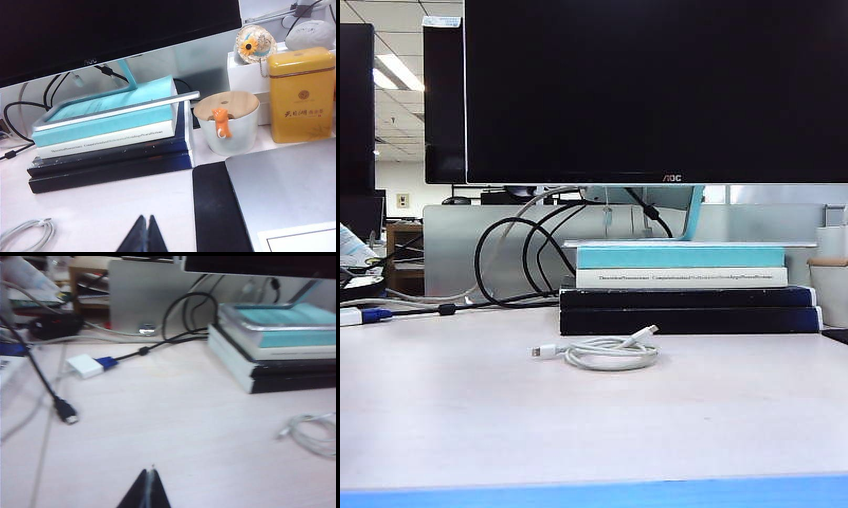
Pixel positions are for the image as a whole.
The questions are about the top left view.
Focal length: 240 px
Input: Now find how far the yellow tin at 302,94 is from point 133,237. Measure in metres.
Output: Around 0.345 m, point to point.
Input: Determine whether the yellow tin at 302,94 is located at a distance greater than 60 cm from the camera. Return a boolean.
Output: false
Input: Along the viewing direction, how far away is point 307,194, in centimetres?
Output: Around 26.1 cm.
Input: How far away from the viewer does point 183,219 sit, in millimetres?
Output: Somewhere near 301 mm.
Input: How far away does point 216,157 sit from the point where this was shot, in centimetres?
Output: 39.7 cm from the camera.
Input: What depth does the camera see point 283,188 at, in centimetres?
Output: 27.7 cm, roughly.
